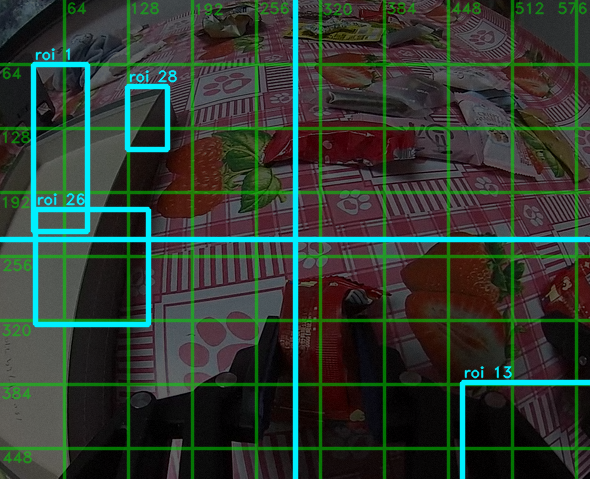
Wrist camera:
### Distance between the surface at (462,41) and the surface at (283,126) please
About 36.3 centimetres.

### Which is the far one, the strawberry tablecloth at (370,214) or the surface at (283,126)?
The surface at (283,126).

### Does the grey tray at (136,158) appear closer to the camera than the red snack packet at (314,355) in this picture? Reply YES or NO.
NO.

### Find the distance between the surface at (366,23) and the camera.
About 32.3 centimetres.

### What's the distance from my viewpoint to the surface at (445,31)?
About 30.9 centimetres.

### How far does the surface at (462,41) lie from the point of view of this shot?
About 30.9 centimetres.

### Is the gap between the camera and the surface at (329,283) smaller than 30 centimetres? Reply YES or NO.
YES.

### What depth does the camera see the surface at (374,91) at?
About 19.6 centimetres.

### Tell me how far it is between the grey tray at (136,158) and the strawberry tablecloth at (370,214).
About 14.9 centimetres.

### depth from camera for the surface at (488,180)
About 16.4 centimetres.

